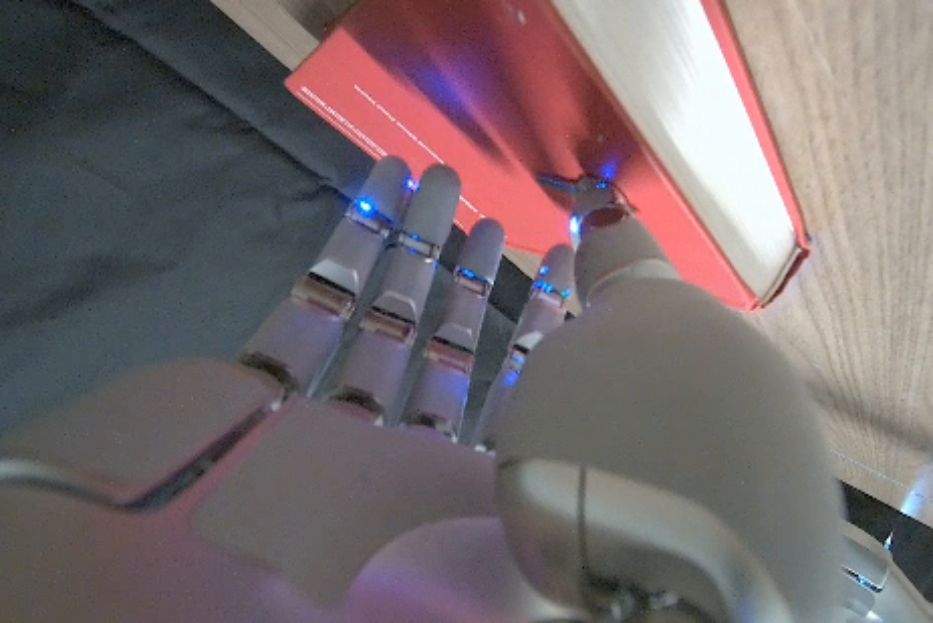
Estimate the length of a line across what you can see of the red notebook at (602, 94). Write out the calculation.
Real size ≈ 15.0 cm
Edge pixels: (336, 23), (772, 141)
Size in the image = sqrt((772 - 336)^2 + (141 - 23)^2) = 452 px
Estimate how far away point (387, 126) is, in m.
0.221
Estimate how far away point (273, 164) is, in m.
0.411
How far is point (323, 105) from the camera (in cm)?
25.0
